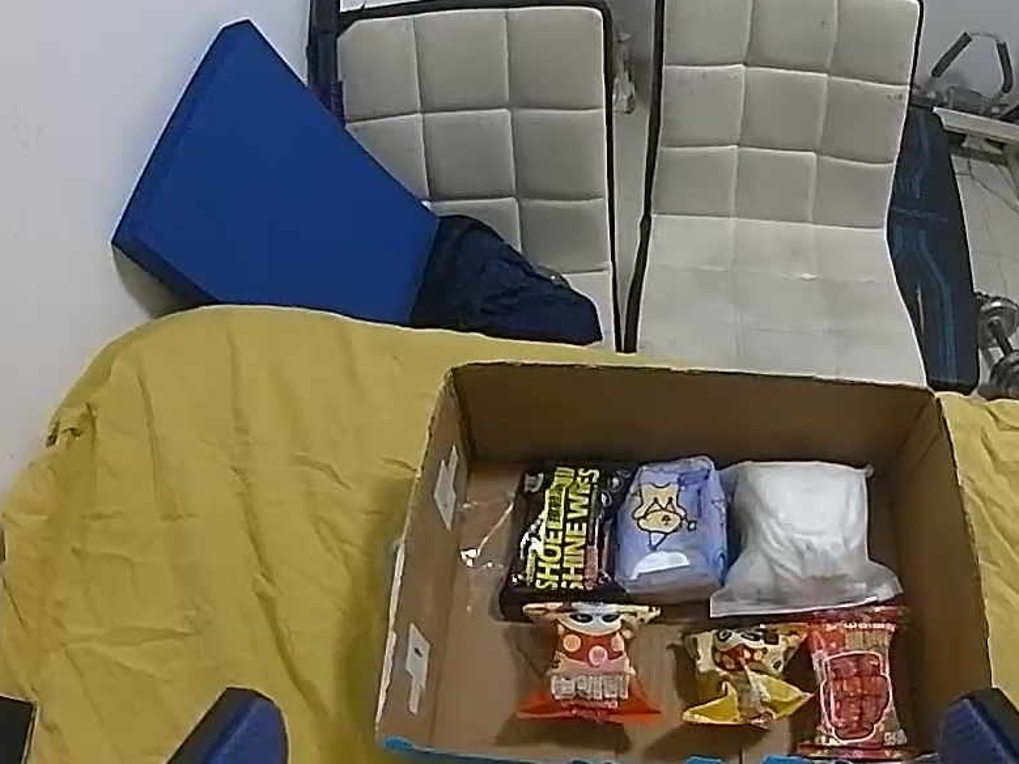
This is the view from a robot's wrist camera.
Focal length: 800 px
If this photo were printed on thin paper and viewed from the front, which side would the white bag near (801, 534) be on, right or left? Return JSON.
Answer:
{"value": "right"}
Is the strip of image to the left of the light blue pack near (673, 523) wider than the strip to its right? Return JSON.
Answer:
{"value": "yes"}
